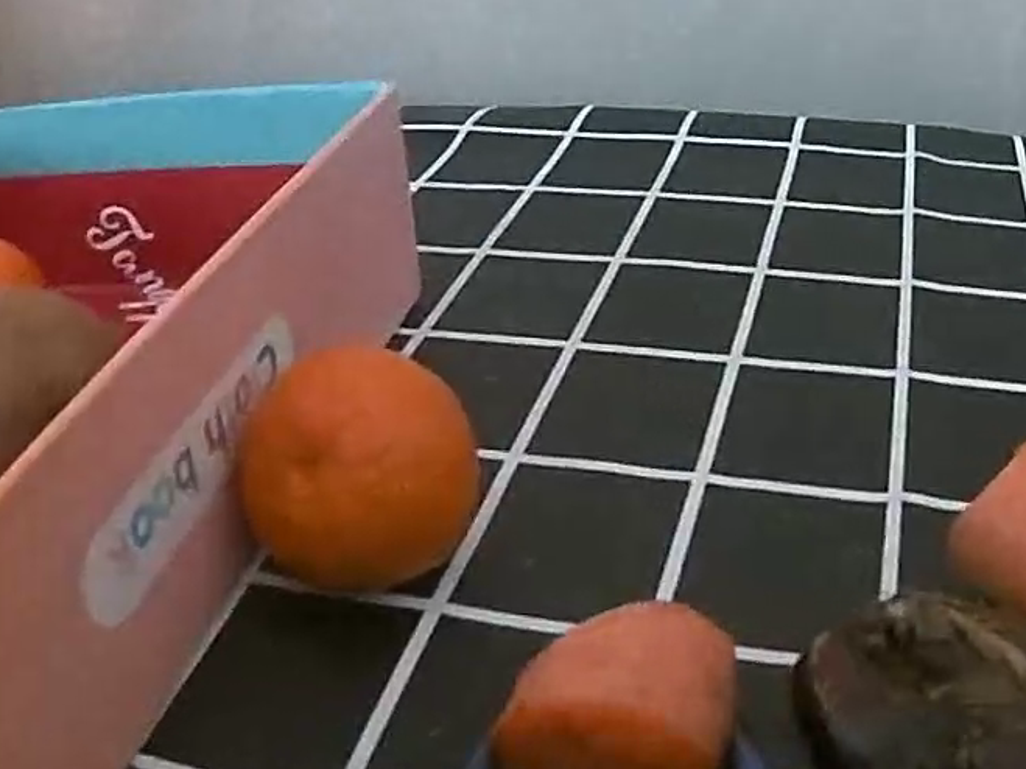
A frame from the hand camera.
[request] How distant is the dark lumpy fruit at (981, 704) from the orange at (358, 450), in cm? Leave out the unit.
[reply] 10.6
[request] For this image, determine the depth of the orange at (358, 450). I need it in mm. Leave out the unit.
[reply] 189
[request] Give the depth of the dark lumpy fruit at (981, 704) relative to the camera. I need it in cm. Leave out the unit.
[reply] 14.7
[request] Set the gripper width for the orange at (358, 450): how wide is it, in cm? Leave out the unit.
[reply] 4.2
